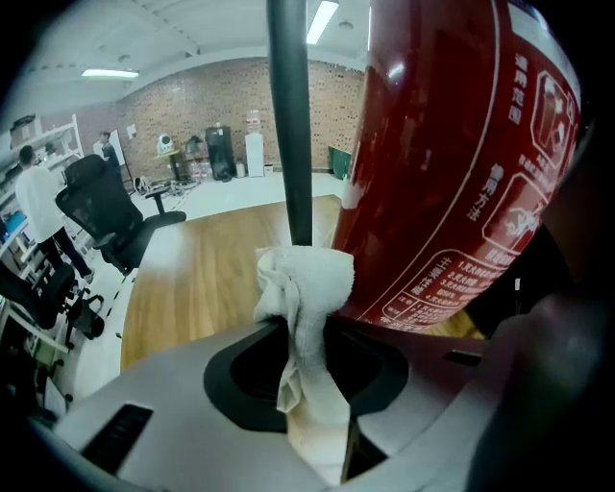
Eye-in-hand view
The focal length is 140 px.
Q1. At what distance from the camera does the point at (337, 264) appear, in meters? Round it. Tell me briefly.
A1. Roughly 0.1 m from the viewpoint.

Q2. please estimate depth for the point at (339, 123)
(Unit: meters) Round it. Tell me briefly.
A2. The depth is 2.5 m.

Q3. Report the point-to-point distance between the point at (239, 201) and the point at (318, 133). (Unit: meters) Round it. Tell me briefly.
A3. Straight line: 2.2 m.

